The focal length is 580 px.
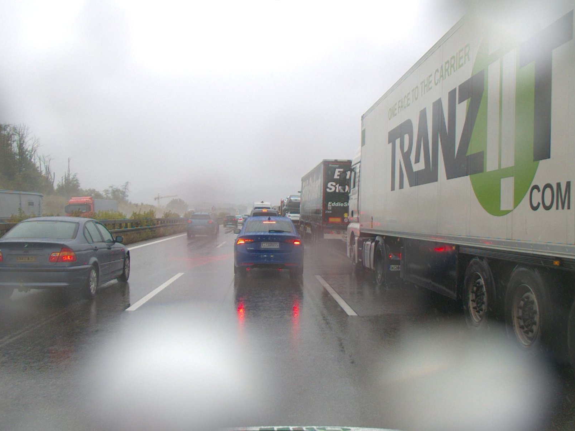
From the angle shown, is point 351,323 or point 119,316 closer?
point 119,316

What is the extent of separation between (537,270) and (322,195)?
2101cm

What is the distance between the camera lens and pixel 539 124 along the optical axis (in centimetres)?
561

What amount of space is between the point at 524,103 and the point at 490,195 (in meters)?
1.18

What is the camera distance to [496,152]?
662 centimetres

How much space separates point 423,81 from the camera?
9.43m

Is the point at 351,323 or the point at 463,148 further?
the point at 351,323

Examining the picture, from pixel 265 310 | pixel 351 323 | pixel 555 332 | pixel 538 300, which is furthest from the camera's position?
pixel 351 323

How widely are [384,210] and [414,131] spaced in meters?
2.76

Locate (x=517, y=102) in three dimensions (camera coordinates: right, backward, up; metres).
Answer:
(2.40, -6.11, 1.13)

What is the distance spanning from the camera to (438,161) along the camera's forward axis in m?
7.54

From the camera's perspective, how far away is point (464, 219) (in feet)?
25.0

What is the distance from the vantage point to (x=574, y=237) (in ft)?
16.4

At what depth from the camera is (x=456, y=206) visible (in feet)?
25.5

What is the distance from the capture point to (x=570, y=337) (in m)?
4.81

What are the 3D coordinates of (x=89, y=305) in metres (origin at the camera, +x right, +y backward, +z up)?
(-3.21, -9.34, -1.39)

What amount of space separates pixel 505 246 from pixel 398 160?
5.06 m

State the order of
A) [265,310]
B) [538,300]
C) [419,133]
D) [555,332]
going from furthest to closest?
[265,310], [419,133], [555,332], [538,300]

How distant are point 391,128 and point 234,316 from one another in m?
5.51

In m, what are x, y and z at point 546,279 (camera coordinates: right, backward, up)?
(2.21, -5.01, -0.52)

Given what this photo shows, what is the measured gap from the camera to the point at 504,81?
253 inches

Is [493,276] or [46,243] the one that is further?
[46,243]

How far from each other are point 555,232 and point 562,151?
691mm
